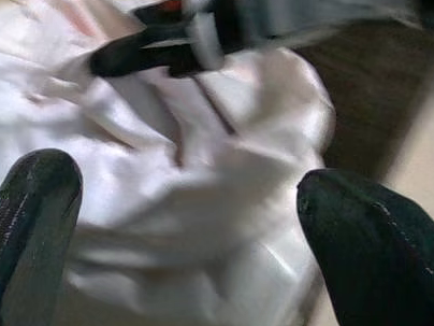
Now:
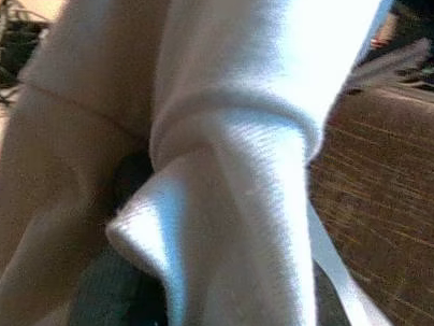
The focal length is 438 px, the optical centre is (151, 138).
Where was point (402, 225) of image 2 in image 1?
out of view
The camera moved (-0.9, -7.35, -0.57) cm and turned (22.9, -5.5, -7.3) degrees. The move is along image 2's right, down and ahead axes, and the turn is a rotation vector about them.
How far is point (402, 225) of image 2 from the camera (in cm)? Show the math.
Same point in image 1: out of view, so can't triangulate
Depth ≈ 57.1 cm
